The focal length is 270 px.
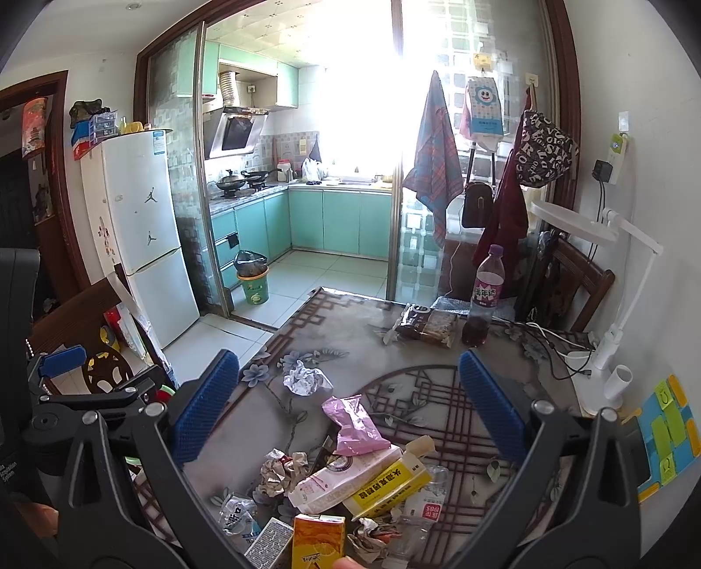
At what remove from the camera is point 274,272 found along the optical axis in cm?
264.7

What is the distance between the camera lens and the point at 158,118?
143.2 centimetres

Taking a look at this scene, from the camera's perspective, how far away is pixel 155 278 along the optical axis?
4.769 ft

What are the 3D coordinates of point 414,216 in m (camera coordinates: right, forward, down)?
(0.292, 1.161, -0.258)

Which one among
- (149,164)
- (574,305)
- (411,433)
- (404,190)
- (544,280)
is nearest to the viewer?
(411,433)

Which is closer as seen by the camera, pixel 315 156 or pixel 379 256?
pixel 379 256

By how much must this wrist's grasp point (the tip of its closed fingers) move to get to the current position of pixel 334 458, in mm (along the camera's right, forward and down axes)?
(-23, 220, 251)

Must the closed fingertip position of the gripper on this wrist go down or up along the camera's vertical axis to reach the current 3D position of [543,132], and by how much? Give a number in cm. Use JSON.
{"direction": "up", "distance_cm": 53.1}

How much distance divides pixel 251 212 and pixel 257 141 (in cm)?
105.1

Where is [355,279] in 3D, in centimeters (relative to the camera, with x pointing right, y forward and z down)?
(5.9, 250.7, 4.3)

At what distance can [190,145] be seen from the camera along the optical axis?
142.1cm

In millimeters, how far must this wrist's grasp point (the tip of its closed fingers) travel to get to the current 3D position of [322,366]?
461

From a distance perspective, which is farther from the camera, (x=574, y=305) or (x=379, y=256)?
(x=379, y=256)

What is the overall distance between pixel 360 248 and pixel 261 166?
166.3 centimetres

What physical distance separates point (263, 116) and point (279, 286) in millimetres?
1927

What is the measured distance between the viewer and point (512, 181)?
0.83 m

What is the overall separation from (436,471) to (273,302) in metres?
1.98

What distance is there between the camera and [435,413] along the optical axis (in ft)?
1.43

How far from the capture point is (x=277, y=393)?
1.586 feet

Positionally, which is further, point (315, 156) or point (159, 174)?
point (315, 156)

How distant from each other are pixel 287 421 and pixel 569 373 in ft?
2.13

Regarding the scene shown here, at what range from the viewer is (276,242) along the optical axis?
2.86m

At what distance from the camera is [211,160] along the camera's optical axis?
2.28 m

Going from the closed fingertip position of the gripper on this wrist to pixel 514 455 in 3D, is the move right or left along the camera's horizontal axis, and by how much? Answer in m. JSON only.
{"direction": "right", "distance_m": 0.055}

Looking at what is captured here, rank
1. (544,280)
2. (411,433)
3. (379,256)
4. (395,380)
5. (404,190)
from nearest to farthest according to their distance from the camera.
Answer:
(411,433) < (395,380) < (544,280) < (404,190) < (379,256)

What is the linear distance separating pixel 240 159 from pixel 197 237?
4.650 ft

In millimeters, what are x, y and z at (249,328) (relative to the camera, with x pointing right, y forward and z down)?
(-727, 1849, 392)
